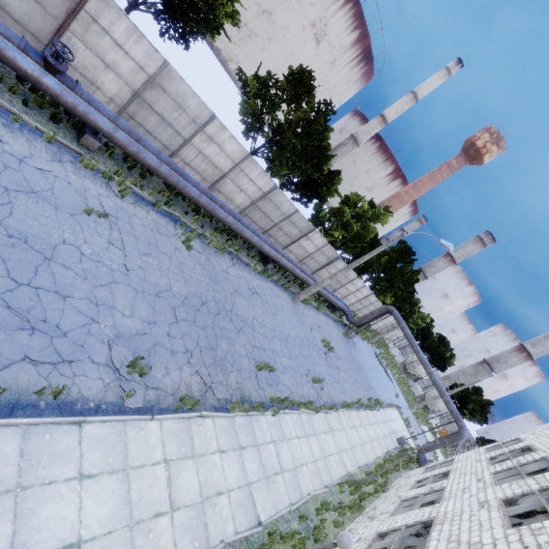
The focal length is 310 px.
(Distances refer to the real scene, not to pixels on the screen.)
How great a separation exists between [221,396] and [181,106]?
12603 mm

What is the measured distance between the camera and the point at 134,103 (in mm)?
13610

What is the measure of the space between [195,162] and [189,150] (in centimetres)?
77

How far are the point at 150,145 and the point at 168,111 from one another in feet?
7.40

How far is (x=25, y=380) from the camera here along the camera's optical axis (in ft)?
18.9

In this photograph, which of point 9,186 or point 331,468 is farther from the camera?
point 331,468

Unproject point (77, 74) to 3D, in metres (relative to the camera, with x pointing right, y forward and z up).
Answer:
(-7.57, 12.20, 7.65)

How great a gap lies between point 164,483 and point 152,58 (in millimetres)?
14618

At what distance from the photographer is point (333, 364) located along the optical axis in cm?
2209

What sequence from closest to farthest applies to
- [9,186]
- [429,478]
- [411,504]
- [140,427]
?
1. [140,427]
2. [9,186]
3. [411,504]
4. [429,478]

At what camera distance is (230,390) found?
10.8 m

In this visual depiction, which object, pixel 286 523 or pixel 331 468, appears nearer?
pixel 286 523

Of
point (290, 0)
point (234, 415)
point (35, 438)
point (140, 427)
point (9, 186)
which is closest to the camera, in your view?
point (35, 438)

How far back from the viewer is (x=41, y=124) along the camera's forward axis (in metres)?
10.2

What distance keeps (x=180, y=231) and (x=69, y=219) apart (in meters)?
5.26

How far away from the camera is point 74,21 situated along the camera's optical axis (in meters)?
11.0

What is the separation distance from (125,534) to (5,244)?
260 inches

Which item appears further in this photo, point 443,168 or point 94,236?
point 443,168

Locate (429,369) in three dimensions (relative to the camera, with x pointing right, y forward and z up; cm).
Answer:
(1322, 2612, -818)

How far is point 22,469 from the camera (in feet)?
16.5

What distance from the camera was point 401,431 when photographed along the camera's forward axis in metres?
28.6

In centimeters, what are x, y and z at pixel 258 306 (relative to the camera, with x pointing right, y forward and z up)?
(-87, 1668, -180)

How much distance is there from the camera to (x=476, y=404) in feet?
191
